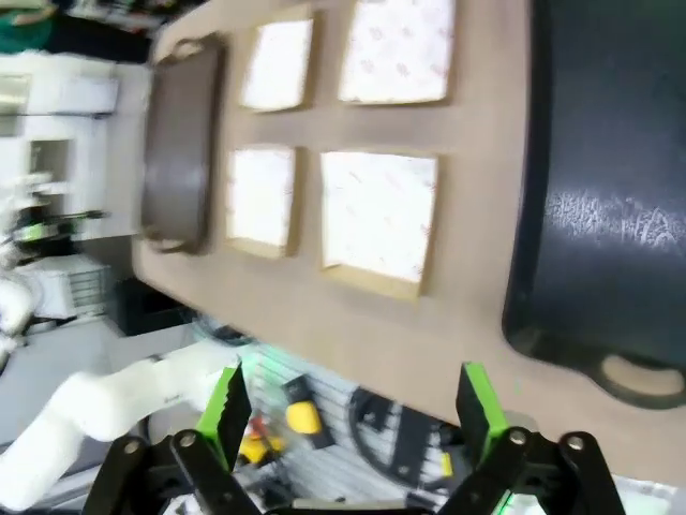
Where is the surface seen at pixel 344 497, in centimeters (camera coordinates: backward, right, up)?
(-71.1, 0.1, -48.2)

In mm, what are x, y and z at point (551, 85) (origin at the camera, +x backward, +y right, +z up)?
(-284, 183, 159)

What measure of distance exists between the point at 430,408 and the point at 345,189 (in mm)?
265

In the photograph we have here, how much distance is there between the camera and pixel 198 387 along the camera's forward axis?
2.513 ft

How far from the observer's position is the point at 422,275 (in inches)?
15.70

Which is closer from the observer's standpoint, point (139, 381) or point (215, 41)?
point (215, 41)

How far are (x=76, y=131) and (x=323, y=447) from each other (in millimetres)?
3962

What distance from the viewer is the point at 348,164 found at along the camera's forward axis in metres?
0.42

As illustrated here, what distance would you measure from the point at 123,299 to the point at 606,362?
4.986ft

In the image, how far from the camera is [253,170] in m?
0.54

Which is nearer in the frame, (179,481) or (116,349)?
(179,481)

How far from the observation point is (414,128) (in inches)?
15.12

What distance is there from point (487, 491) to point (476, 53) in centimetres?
37.5

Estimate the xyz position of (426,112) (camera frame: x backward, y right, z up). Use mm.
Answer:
(-373, 84, 157)

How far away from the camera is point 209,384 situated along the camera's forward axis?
2.570ft

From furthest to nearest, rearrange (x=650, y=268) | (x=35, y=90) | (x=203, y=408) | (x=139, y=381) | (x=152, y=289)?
(x=35, y=90)
(x=152, y=289)
(x=203, y=408)
(x=139, y=381)
(x=650, y=268)

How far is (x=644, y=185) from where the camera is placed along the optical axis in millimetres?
249

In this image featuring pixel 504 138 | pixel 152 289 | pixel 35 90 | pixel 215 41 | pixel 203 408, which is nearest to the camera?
pixel 504 138

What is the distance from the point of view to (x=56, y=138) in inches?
116.63

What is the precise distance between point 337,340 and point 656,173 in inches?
15.69

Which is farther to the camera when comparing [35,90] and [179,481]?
[35,90]

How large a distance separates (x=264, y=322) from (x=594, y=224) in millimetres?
452

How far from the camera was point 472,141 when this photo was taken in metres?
0.35
